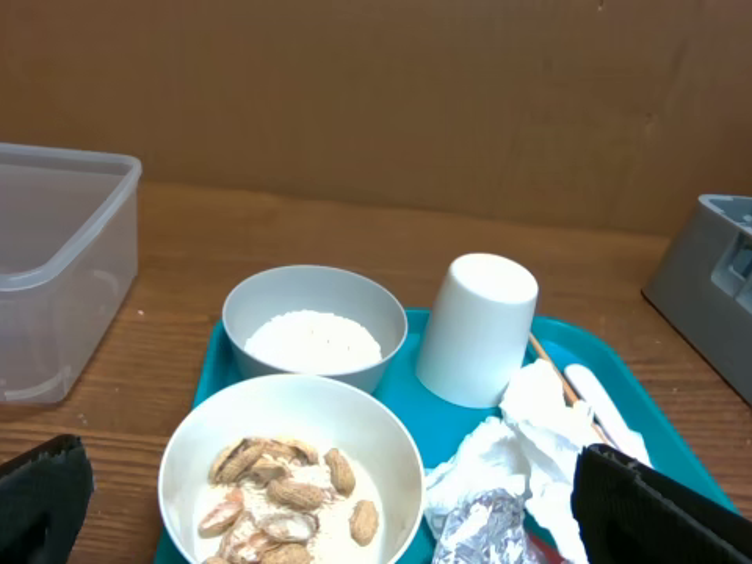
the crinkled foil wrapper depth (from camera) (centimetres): 23.1
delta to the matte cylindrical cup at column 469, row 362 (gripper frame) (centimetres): right 8.6; down 11.6; forward 19.9
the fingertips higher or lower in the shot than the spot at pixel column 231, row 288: lower
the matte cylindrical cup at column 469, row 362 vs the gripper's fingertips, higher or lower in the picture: higher
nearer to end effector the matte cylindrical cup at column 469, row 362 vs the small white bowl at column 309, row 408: small white bowl
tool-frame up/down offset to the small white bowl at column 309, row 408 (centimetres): down 11.4
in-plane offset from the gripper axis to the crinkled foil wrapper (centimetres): right 6.9; down 13.3
